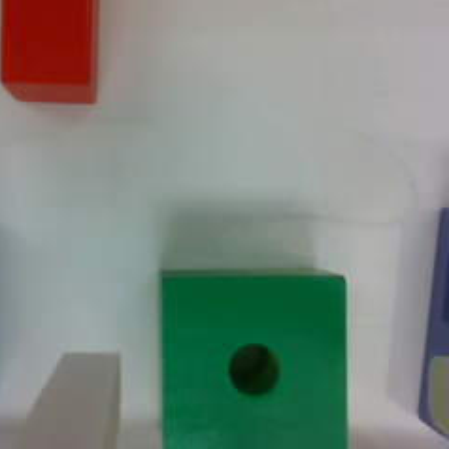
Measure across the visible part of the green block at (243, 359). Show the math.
Physical span: about 5.9 cm
Edges: (163, 359), (346, 359)
Span in the image = 346 - 163 = 183 px
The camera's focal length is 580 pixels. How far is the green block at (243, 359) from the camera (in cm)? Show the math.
Distance from the camera = focal length * physical span / span in the image = 580 * 5.9 / 183 = 18.7 cm
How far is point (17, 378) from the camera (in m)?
0.216
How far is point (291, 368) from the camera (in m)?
0.188
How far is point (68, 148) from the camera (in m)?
0.215
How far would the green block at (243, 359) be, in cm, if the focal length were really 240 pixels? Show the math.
Distance from the camera = focal length * physical span / span in the image = 240 * 5.9 / 183 = 7.7 cm
